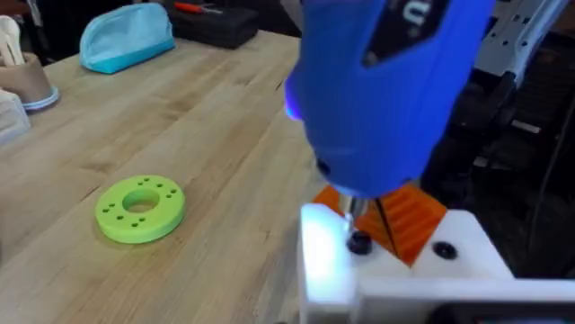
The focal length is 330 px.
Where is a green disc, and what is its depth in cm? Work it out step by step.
Position in the image: (140, 203)
Edges: (96, 209), (183, 209)
Apparent size = 183 − 96 = 87 px
True size ≈ 8.7 cm
Depth = focal length × true size / apparent size = 330 × 8.7 / 87 = 33.0 cm
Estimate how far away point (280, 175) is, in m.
0.440
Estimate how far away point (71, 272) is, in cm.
29.8
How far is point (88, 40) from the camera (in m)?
0.583
